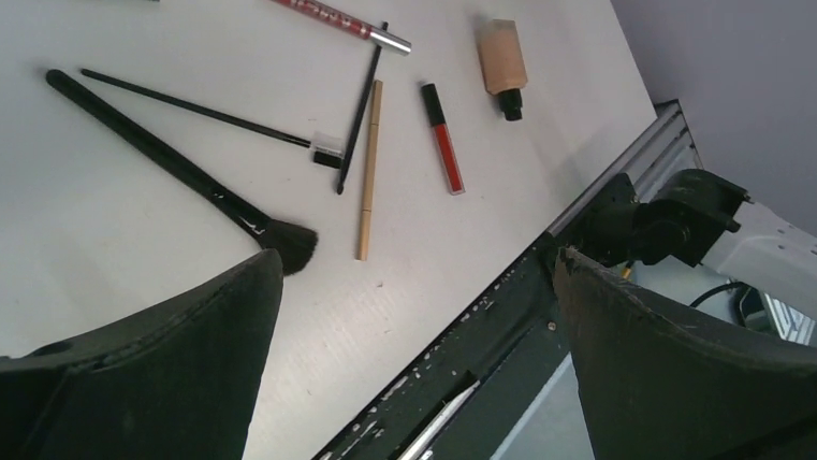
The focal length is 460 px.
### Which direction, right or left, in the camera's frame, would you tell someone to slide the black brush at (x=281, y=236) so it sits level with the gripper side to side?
right

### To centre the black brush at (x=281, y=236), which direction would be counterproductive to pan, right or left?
right

